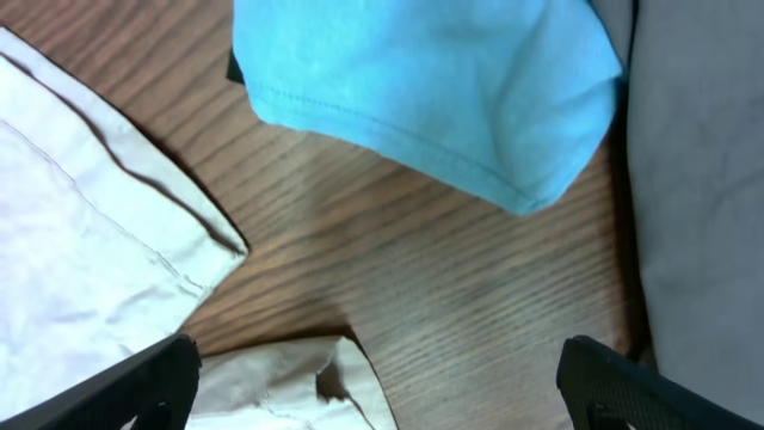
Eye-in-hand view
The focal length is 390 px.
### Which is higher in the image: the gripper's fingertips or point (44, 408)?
the gripper's fingertips

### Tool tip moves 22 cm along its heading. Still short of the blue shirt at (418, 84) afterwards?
no

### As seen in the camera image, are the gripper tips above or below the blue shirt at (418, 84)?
below

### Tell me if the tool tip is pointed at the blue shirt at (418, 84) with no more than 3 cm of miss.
no

